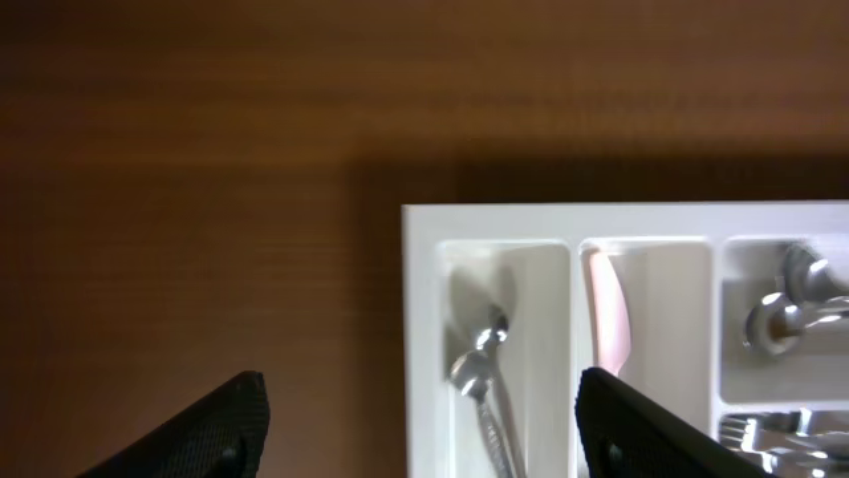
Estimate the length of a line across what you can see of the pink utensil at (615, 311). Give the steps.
Physical size: about 2.4 cm
Endpoints: (592, 314), (628, 310)
Size in pixels = sqrt((628 - 592)^2 + (314 - 310)^2) = 36 px
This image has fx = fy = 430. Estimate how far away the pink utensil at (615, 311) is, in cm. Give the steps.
Distance = focal length * physical size / size in pixels = 430 * 2.4 / 36 = 28.7 cm
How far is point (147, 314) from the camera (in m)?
0.284
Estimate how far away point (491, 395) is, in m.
0.288
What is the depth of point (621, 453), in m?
0.078
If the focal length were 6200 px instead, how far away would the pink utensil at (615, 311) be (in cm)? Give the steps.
Distance = focal length * physical size / size in pixels = 6200 * 2.4 / 36 = 413.3 cm
